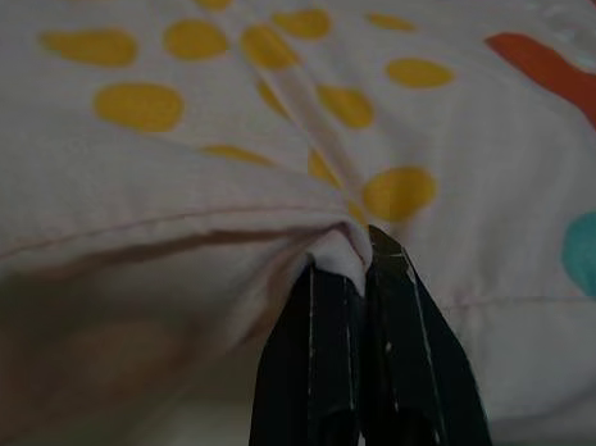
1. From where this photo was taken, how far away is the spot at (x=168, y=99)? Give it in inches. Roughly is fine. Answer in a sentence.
The camera is separated from the spot at (x=168, y=99) by 5 inches.
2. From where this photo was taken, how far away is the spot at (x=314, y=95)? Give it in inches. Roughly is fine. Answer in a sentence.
The camera is separated from the spot at (x=314, y=95) by 5 inches.
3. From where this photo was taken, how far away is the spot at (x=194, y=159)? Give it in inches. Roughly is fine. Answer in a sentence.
The camera is separated from the spot at (x=194, y=159) by 4 inches.
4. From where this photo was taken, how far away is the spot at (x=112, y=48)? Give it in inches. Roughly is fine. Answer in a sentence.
The camera is separated from the spot at (x=112, y=48) by 5 inches.
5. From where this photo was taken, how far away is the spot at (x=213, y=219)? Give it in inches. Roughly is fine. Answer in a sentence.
The camera is separated from the spot at (x=213, y=219) by 3 inches.
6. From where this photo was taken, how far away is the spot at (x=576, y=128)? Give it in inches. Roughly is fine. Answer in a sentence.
The camera is separated from the spot at (x=576, y=128) by 5 inches.
